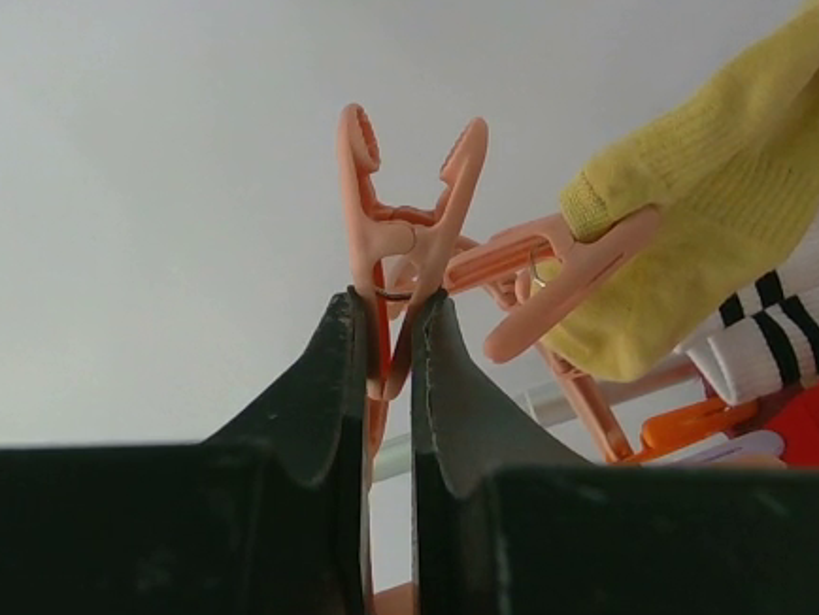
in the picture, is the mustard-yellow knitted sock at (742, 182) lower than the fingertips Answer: no
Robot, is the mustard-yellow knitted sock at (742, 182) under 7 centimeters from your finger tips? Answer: no
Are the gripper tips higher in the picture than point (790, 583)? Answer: yes
